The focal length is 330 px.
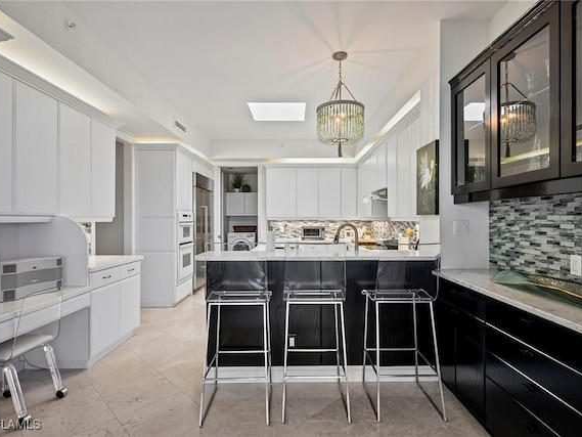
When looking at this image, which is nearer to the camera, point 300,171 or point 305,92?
point 305,92

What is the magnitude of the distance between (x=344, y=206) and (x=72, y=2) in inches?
197

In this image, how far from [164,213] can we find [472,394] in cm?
437

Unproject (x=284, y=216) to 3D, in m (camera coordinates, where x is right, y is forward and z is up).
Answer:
(-0.12, 6.56, 0.04)

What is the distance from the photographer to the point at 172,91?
411 centimetres

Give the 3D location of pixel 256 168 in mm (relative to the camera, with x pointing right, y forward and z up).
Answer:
(-798, 7608, 1155)

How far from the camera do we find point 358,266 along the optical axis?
2.73 m

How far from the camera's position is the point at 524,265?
2.30 m

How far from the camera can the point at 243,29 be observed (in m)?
2.75

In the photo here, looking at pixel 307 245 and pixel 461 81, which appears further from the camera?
pixel 307 245

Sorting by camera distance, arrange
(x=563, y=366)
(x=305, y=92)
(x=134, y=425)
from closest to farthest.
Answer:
(x=563, y=366), (x=134, y=425), (x=305, y=92)

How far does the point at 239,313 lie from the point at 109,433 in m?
1.11

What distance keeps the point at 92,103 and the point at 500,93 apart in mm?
3772

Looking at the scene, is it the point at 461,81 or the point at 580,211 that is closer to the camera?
the point at 580,211

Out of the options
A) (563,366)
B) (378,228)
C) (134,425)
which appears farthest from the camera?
(378,228)

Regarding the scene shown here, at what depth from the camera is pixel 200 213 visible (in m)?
6.06

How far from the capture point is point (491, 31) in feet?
8.60

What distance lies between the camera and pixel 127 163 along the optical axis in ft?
16.1

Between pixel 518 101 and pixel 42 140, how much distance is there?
349 cm

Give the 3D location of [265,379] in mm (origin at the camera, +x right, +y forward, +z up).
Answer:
(-181, 2346, -1141)

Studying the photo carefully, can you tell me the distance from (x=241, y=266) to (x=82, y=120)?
2.20 m

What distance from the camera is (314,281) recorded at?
8.84 ft

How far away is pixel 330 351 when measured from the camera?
8.80ft
